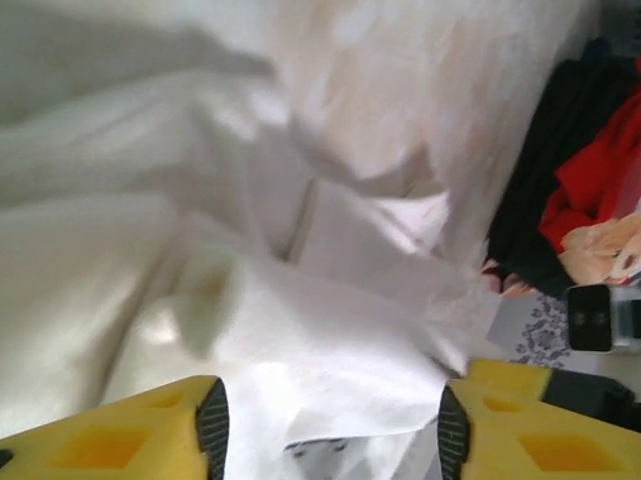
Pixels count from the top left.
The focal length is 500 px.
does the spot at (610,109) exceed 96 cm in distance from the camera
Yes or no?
no
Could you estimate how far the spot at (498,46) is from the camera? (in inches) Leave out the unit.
11.6
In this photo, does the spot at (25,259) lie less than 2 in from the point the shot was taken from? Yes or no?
no
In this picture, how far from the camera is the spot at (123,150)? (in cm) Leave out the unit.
11.6
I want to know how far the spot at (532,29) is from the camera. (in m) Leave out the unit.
0.337
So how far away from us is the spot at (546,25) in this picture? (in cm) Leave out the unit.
36.2
